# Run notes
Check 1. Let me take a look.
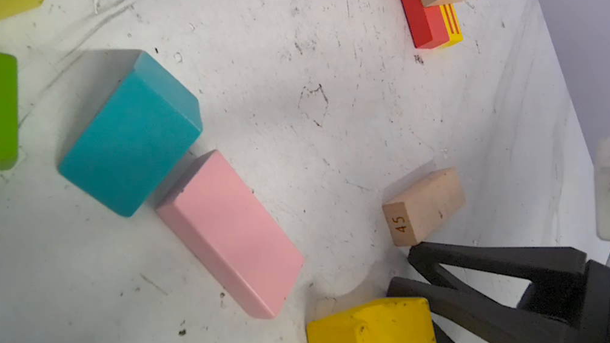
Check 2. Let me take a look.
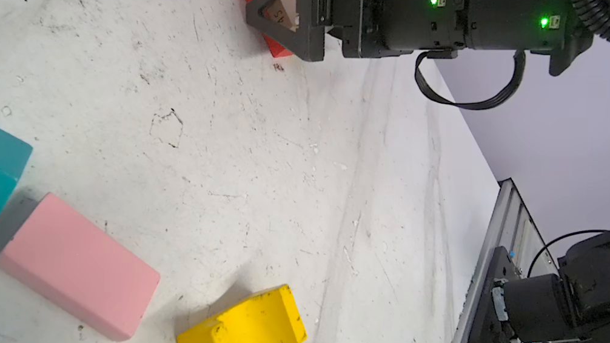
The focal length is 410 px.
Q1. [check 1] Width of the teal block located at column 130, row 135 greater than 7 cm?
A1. Nope

